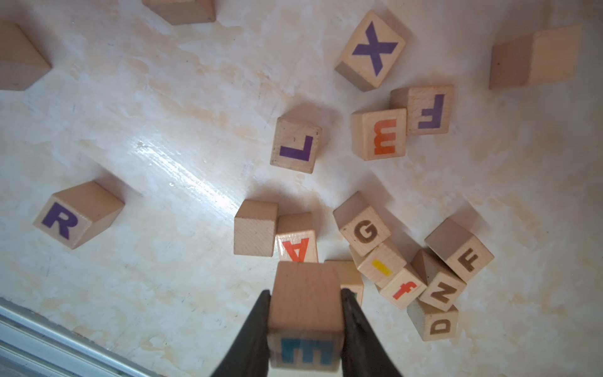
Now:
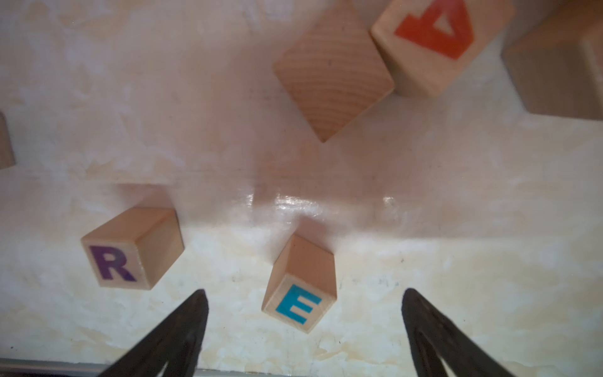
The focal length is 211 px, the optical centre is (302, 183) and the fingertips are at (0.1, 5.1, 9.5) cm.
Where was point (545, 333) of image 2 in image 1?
out of view
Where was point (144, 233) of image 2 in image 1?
[101, 216]
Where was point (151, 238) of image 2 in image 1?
[102, 219]
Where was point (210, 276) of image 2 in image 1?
[111, 254]
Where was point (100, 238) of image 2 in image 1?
[68, 203]
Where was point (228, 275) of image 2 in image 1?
[124, 262]
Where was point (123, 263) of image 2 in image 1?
[71, 225]
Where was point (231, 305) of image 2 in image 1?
[108, 280]
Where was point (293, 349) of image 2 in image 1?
[128, 333]
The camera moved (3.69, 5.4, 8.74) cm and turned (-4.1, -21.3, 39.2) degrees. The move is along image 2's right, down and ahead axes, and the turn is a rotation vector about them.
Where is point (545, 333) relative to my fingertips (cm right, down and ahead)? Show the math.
Match in image 1: out of view, so can't triangulate
Depth by eye ≈ 13.6 cm
Right of the camera ≈ 15.6 cm
Down from the camera ≈ 9.1 cm
Offset = (right, down, depth) - fingertips = (15.6, 9.1, 13.6) - (0.1, 5.1, 9.5) = (15.5, 4.0, 4.1) cm
Between the fingers? no
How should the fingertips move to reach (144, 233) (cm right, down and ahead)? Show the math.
Match in image 1: (101, 216)
Lens distortion: small
Corrected for the turn = (101, 216) rotated by (4.1, 21.3, -39.2) degrees = (257, 268)
Shift in x = 257 - 144 = 113 px
Pixels from centre = 257 - 302 = -45 px
Depth = (focal length · move right - pixels from centre · move ahead) / shift = (211 · 3.69 - (-45) · 8.74) / 113 = (778.59 - (-393.3)) / 113 = 1171.89 / 113 = 10.4 cm
Right of the camera ≈ -7.8 cm
Down from the camera ≈ 2.3 cm
Offset = (right, down, depth) - fingertips = (-7.8, 2.3, 10.4) - (0.1, 5.1, 9.5) = (-7.9, -2.8, 0.9) cm
Between the fingers? no
